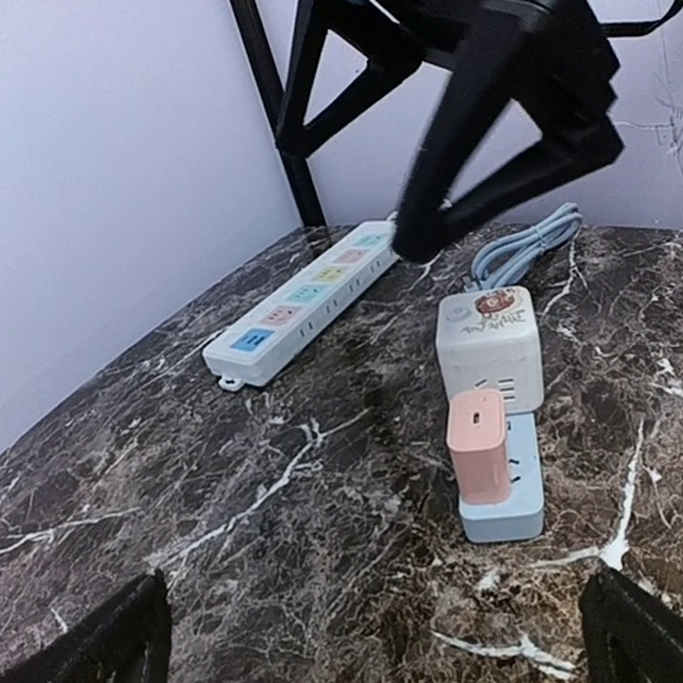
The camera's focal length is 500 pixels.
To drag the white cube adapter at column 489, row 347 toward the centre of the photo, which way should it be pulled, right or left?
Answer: left
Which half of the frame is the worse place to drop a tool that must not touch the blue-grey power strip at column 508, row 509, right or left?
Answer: right
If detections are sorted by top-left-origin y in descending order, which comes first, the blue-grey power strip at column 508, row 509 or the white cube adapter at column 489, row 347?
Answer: the blue-grey power strip
